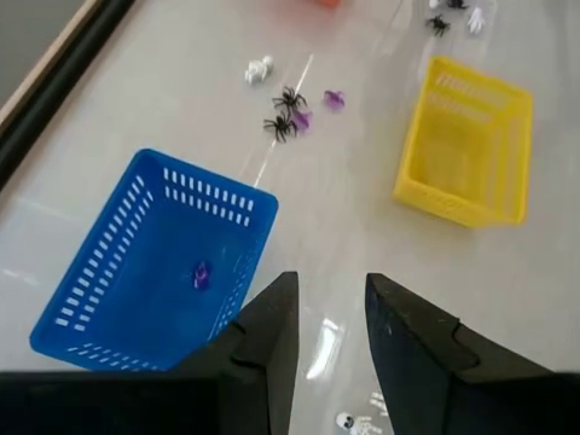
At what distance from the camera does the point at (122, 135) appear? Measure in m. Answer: 0.36
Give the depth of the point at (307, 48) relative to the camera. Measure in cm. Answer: 43
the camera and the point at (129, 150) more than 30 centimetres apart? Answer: yep
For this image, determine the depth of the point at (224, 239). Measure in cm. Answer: 34
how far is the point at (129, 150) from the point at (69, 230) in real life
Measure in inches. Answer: 3
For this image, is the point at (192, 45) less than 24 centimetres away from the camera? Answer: nope
